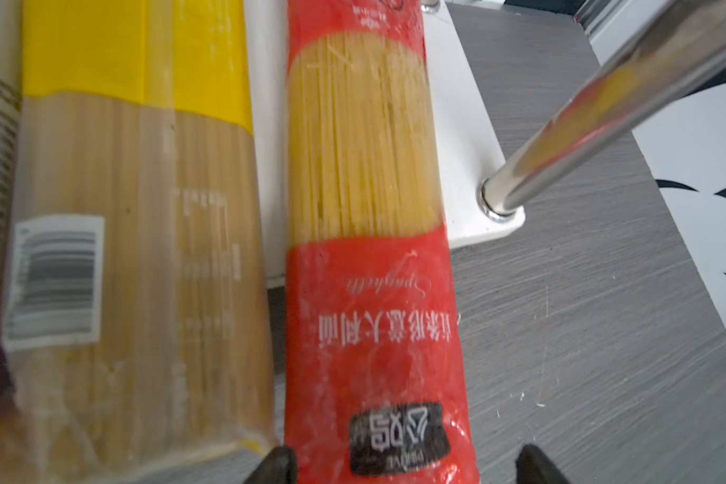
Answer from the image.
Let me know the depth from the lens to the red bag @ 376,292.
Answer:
Its depth is about 14.5 centimeters.
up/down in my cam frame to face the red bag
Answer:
Shift up, then it points at the red bag.
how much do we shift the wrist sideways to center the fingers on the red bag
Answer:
About 0.8 centimeters to the left, I think.
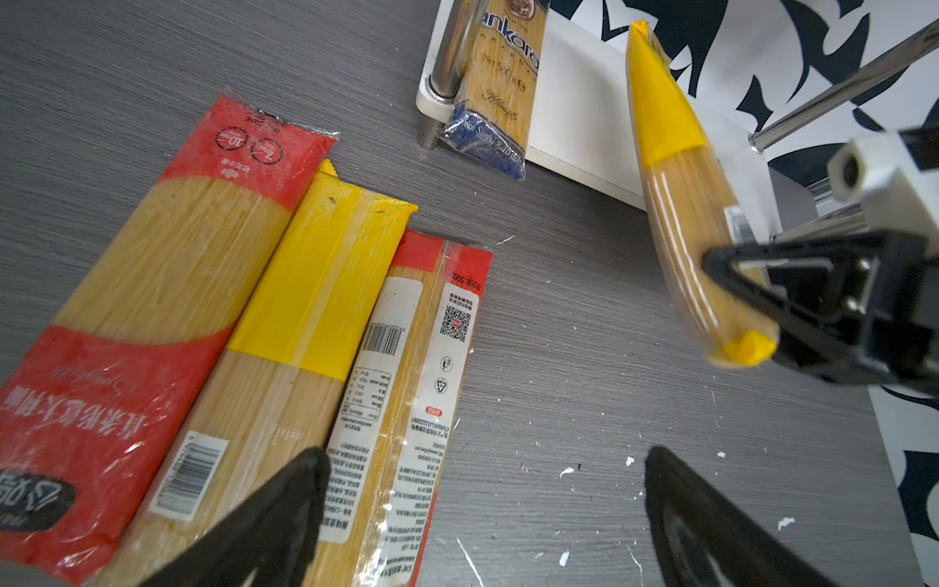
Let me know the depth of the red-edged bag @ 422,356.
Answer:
Its depth is about 24.6 centimeters.
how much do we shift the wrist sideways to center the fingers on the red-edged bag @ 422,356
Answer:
About 4.0 centimeters to the left, I think.
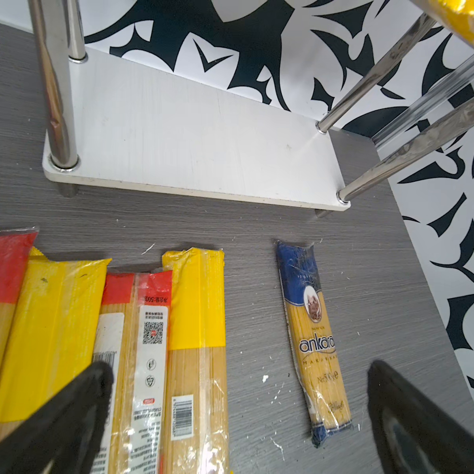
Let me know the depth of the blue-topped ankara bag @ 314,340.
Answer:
Its depth is about 40.6 centimeters.
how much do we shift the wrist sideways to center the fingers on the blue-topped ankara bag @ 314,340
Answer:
About 12.8 centimeters to the right, I think.
